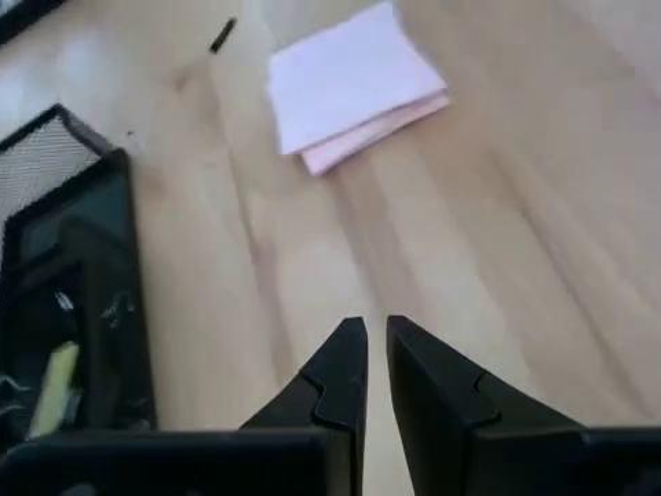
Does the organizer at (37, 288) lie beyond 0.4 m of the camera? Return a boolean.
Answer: false
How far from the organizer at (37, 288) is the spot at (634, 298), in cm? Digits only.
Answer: 25.1
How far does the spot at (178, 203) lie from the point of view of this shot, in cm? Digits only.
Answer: 25.3
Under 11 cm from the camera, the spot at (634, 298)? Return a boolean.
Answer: false
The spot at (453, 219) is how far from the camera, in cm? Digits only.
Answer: 18.4
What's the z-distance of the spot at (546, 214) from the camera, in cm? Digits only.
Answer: 17.0
